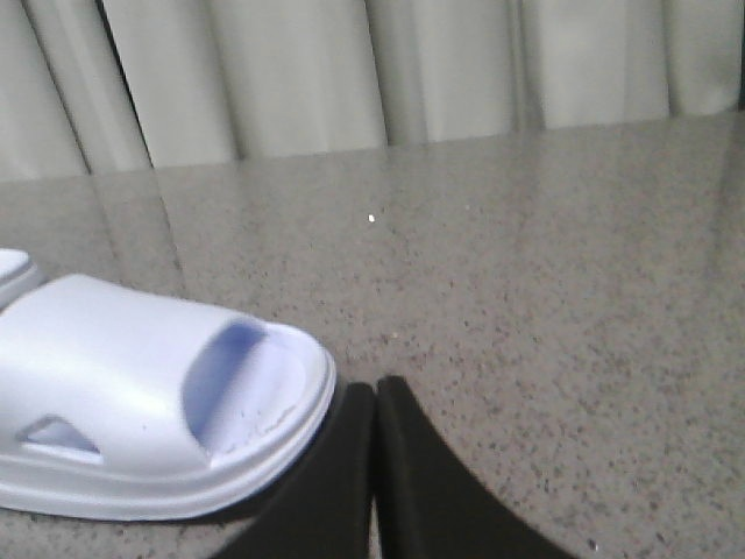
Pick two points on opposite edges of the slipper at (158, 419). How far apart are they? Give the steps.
Physical size ≈ 9.0 cm
Opposite edges: (147, 519), (173, 298)
Apparent size = √((173 − 147)² + (519 − 298)²) = 223 px
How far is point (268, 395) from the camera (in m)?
0.230
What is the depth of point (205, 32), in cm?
57.6
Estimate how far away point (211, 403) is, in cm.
22.8
